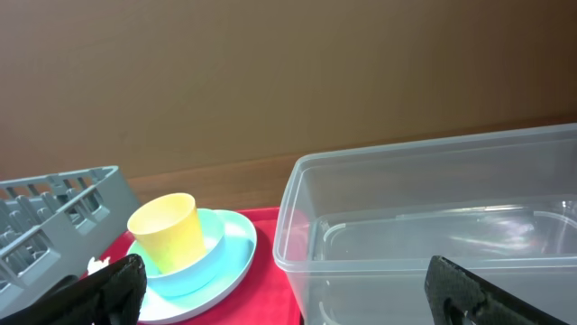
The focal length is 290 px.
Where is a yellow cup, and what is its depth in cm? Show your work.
Pixel: (165, 228)
Edges: (143, 246), (198, 218)
Apparent size = √((198 - 143)² + (246 - 218)²) = 62 px
Physical size ≈ 6.3 cm
Distance from the camera = focal length × physical size / apparent size = 290 × 6.3 / 62 = 29.5 cm
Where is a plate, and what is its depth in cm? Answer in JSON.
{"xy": [163, 310], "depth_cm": 30.4}
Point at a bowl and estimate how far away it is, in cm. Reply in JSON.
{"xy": [177, 283], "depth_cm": 30.1}
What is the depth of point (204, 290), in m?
0.314
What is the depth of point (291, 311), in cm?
28.3
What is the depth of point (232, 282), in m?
0.306
